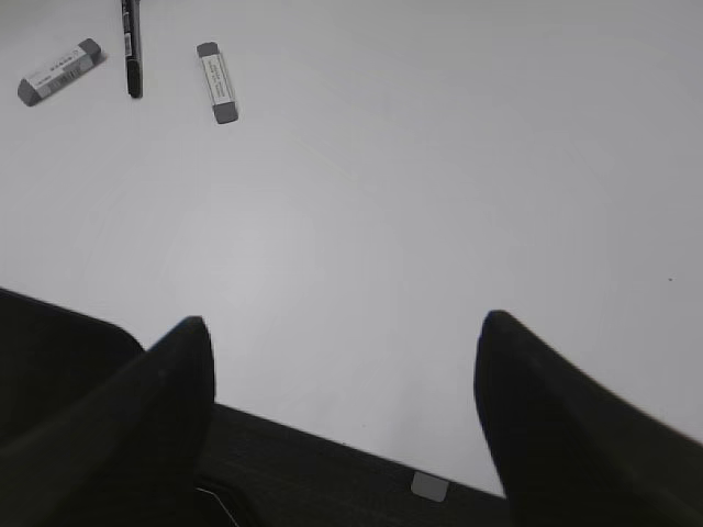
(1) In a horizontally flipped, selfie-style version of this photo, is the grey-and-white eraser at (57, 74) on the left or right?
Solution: right
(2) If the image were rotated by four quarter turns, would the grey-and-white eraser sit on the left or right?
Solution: left
